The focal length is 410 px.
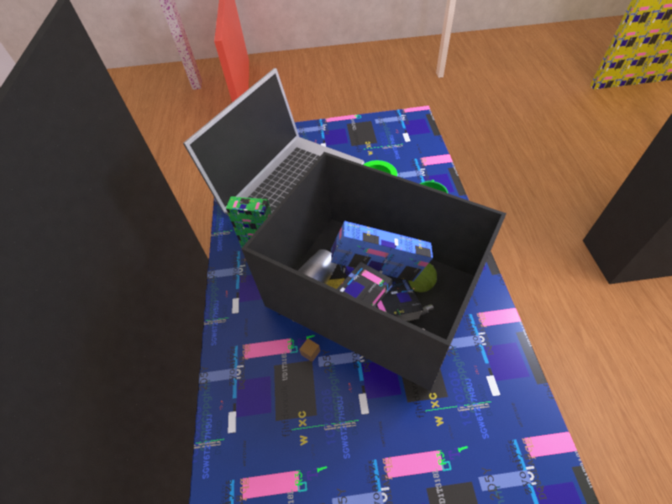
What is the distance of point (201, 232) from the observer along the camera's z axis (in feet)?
6.74

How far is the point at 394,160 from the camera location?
3.919 ft

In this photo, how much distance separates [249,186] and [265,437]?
661 mm

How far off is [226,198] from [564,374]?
1.37 metres

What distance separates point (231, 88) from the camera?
223.2 centimetres

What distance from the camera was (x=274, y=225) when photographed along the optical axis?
0.82m

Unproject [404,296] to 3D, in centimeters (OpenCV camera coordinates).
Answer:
(14.4, 9.4, 85.9)

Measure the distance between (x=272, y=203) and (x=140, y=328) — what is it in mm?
504

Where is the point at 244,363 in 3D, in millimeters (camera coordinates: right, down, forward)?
(-192, 232, 854)

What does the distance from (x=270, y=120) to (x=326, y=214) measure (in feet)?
1.10

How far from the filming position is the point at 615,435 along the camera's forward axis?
1.41 m

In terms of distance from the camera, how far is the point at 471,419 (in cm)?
76.4

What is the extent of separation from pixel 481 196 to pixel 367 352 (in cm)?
151.8

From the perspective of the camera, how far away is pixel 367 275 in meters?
0.80

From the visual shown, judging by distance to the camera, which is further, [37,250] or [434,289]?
[434,289]

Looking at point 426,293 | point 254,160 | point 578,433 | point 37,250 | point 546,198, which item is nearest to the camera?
point 37,250

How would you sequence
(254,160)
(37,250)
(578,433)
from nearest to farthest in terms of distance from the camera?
(37,250)
(254,160)
(578,433)

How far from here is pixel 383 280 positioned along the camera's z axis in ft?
2.58

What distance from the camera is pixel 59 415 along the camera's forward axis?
76.8cm

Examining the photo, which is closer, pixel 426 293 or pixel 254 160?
pixel 426 293

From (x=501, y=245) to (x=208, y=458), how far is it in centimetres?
157.8

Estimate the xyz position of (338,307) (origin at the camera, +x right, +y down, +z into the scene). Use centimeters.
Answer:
(0.5, 9.9, 72.7)
